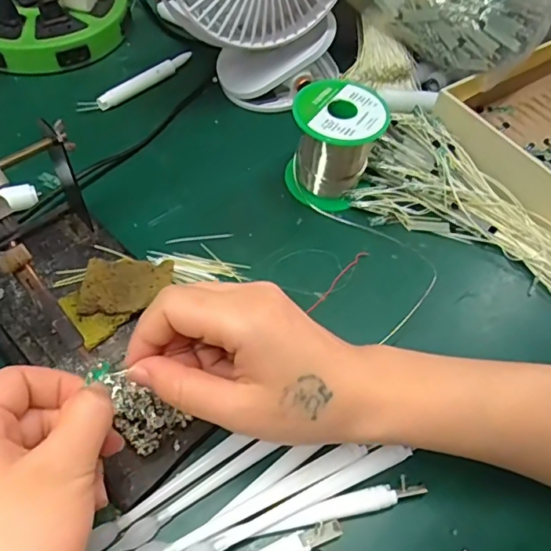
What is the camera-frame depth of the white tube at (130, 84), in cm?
47.3
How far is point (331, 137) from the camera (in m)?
0.367
